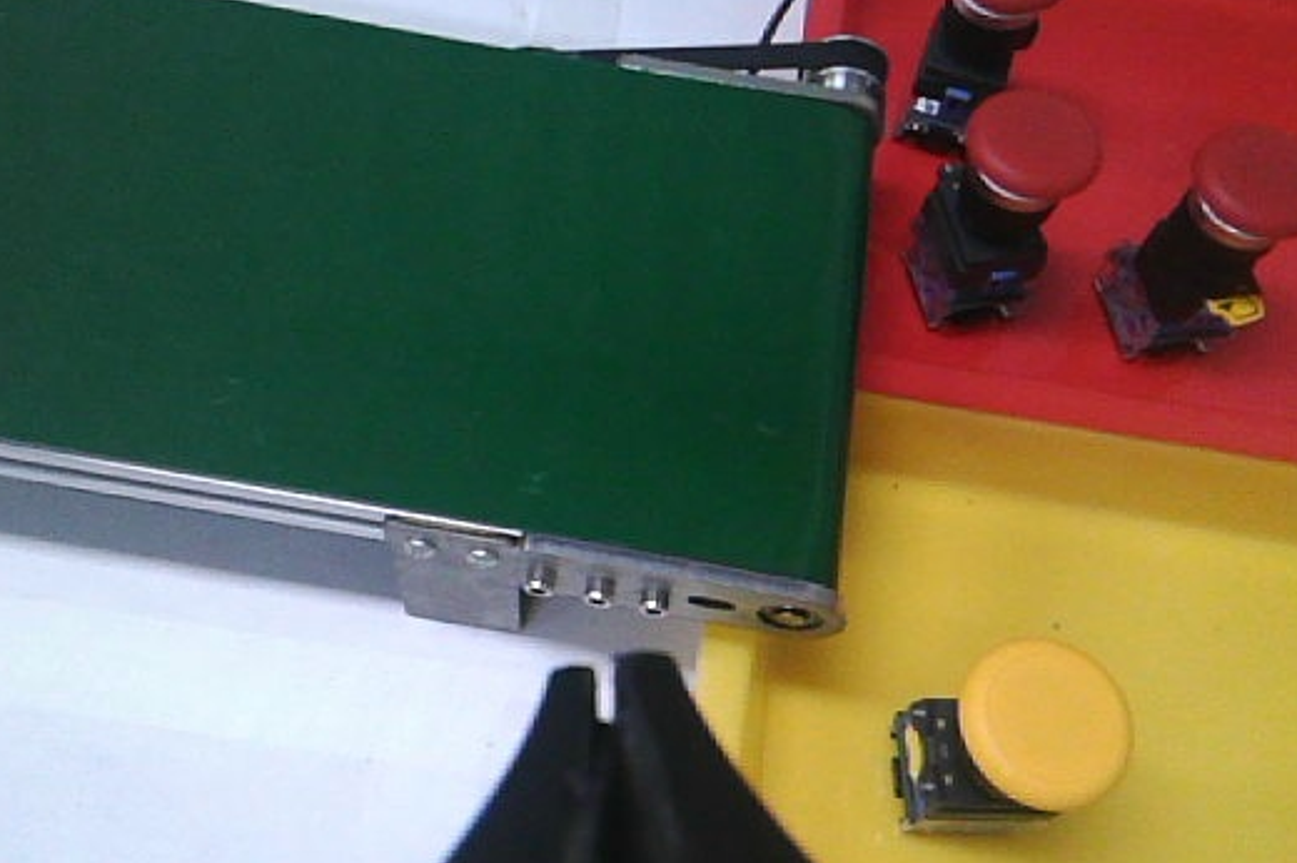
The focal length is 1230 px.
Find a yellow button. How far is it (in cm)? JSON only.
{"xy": [1043, 714], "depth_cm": 27.4}
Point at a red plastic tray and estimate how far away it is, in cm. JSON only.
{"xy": [1176, 51], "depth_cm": 47.3}
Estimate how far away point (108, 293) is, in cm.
31.7
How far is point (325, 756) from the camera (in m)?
0.337
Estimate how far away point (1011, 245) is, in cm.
37.6
